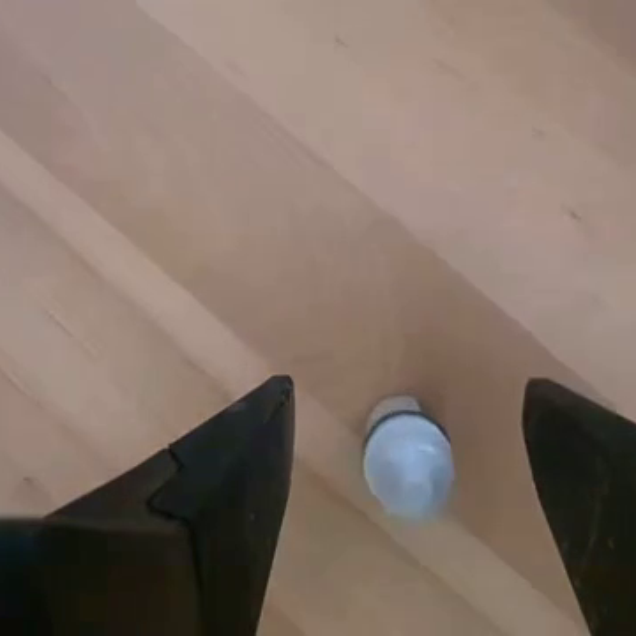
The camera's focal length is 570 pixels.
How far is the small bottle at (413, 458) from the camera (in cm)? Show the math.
True size ≈ 1.6 cm
Edges: (364, 458), (451, 458)
Apparent size = 451 - 364 = 87 px
Distance = focal length × true size / apparent size = 570 × 1.6 / 87 = 10.5 cm
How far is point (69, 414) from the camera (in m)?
0.14
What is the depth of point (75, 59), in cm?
13.8
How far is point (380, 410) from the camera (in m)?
0.13
